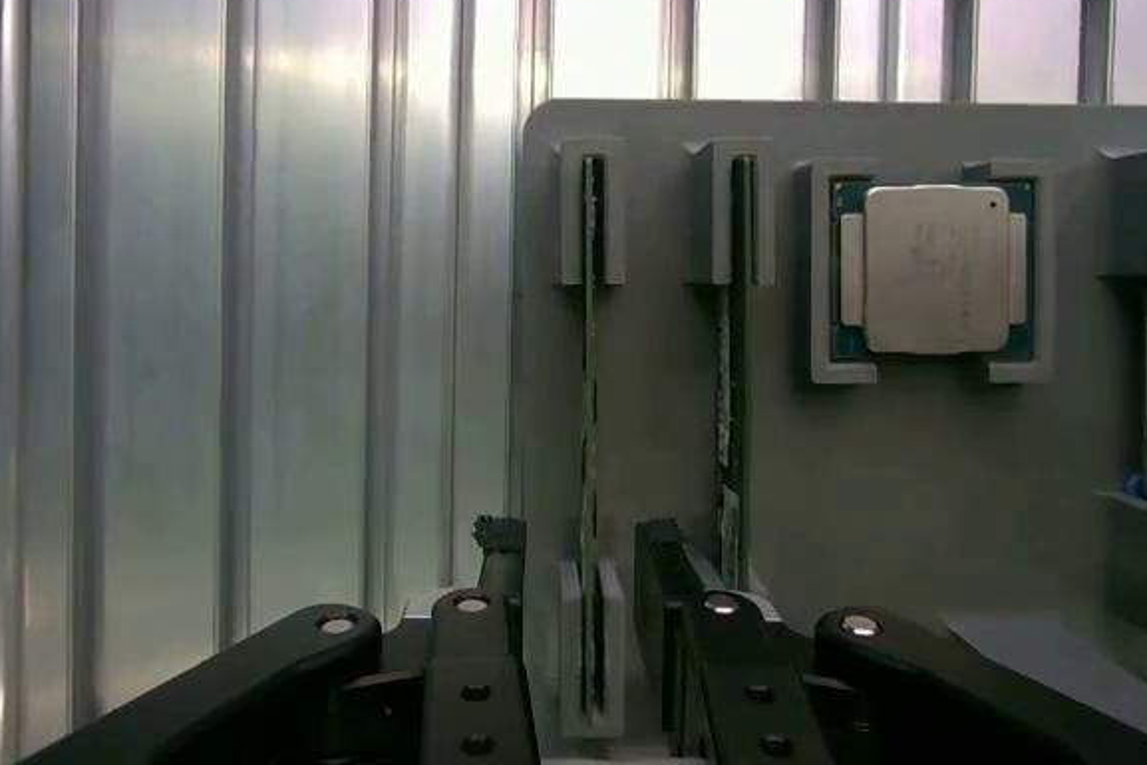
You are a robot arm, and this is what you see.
A gripper closing on the square silver-capped processor needs an opening of about 4 centimetres.
The estimated depth of the square silver-capped processor from the camera is 20 centimetres.
The grey plastic holder plate at (929, 491) lies at a distance from the square silver-capped processor at (937, 239) of about 7 centimetres.
